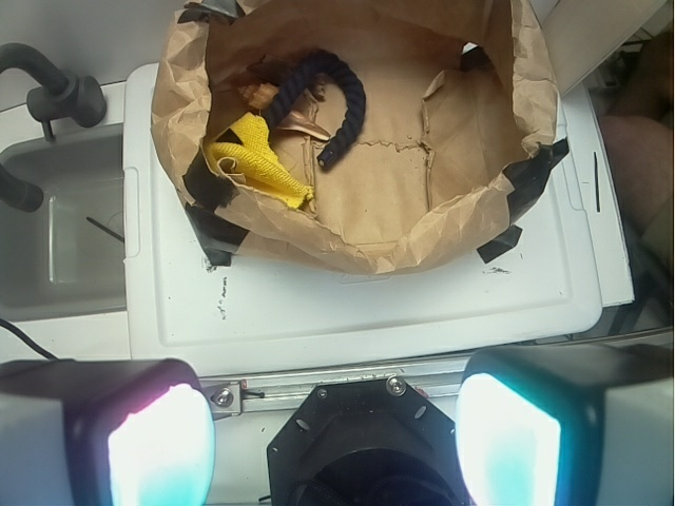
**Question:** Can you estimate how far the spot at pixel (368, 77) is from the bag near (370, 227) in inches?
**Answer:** Taking depth into account, the bag near (370, 227) and the spot at pixel (368, 77) are 5.3 inches apart.

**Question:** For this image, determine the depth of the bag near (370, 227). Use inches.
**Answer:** The bag near (370, 227) has a depth from the camera of 11.4 inches.

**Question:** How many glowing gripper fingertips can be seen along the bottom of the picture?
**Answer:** There are two glowing fingertips, one on the left and one on the right.

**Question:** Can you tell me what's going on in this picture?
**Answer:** A gripper with two lit-up fingers is in front of an open bag on a white surface beside a grey sink, and the bag holds a dark rope, some yellow material and what looks like a seashell.

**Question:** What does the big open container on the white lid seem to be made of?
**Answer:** It seems to be made of crumpled brown paper, with pieces of black tape stuck on it.

